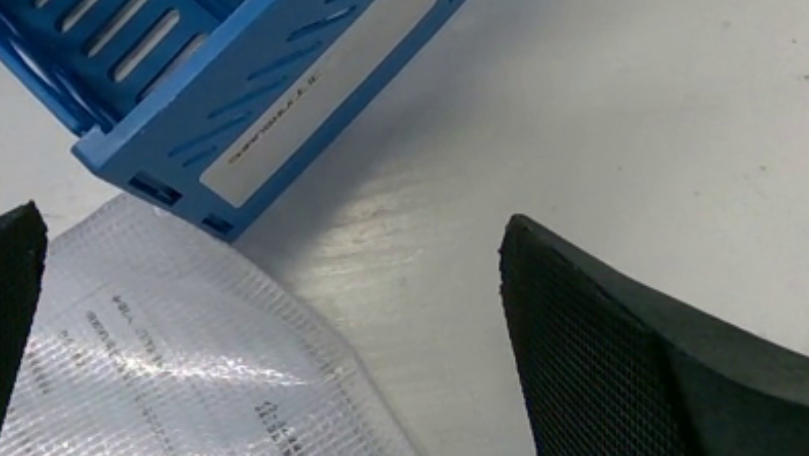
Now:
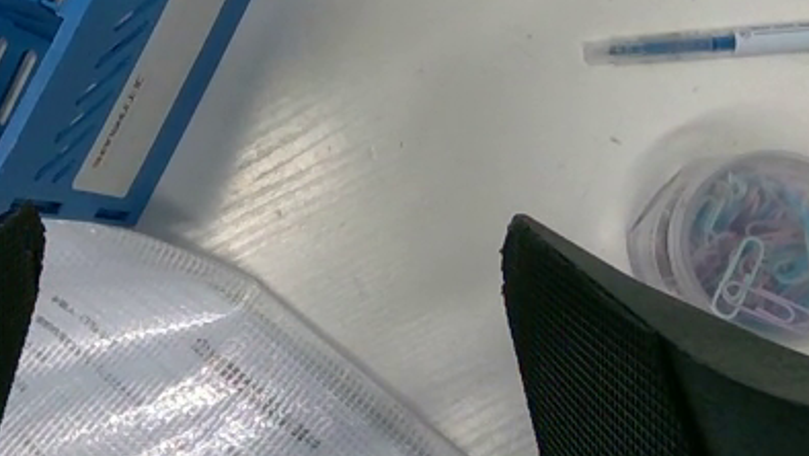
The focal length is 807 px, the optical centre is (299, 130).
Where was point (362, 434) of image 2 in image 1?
out of view
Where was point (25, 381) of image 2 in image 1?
[51, 382]
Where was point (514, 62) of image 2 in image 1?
[736, 193]
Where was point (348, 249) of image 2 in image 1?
[473, 352]
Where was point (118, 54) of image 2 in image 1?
[312, 34]
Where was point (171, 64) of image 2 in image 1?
[348, 70]
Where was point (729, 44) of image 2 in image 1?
out of view
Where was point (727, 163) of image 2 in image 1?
out of view
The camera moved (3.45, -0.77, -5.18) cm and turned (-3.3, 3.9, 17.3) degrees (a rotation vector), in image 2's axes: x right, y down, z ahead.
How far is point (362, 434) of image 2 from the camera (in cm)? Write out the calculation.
Same point in image 1: out of view, so can't triangulate
Depth ≈ 29.2 cm
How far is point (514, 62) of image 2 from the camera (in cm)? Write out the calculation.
Same point in image 1: (736, 193)
Lens distortion: small
Corrected for the turn = (736, 193) rotated by (3.3, -3.9, -17.3) degrees = (661, 25)
Disparity in x = 661 - 514 = 147 px
Pixels from centre = 661 - 299 = 362 px
Depth = (focal length · move right - pixels from centre · move ahead) / disparity = (807 · 3.45 - 362 · (-5.18)) / 147 = (2784.15 - (-1875.16)) / 147 = 4659.31 / 147 = 31.7 cm
